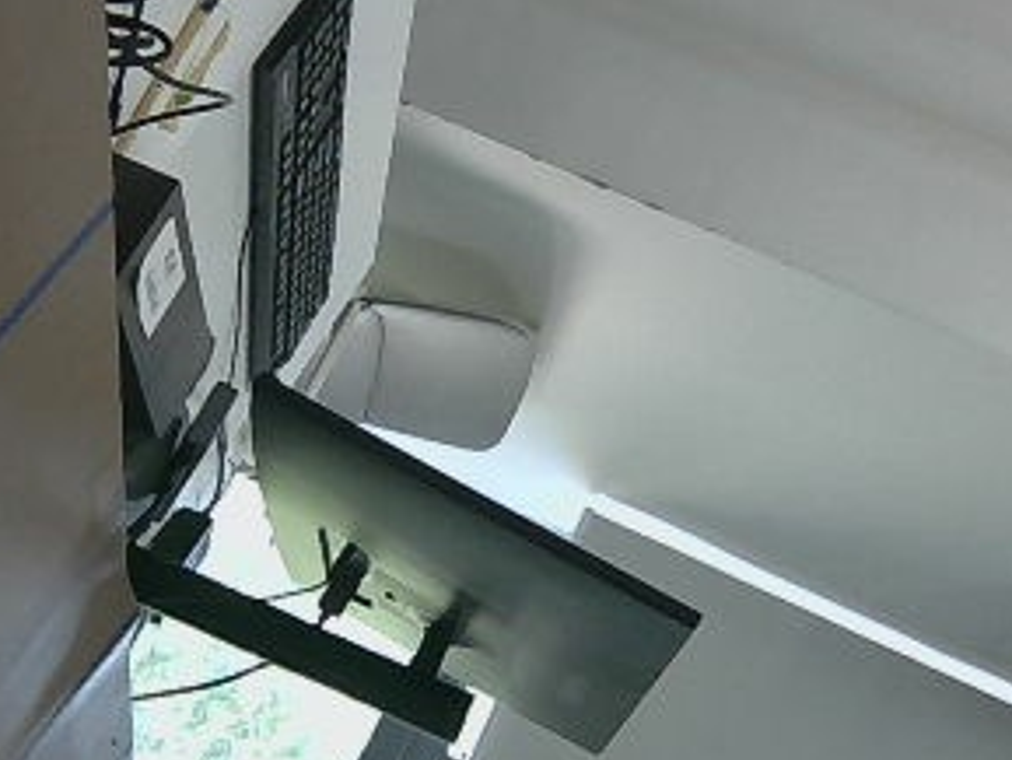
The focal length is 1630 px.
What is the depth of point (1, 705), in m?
0.938
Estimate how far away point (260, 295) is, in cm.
141.7
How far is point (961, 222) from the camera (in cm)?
238.8
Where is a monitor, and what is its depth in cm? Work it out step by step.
Position in the image: (544, 628)
Endpoints: (257, 475), (647, 688)
Size in pixels = sqrt((647 - 257)**2 + (688 - 475)**2) = 444 px
True size ~ 31.4 cm
Distance from the camera = focal length * true size / size in pixels = 1630 * 31.4 / 444 = 115.3 cm
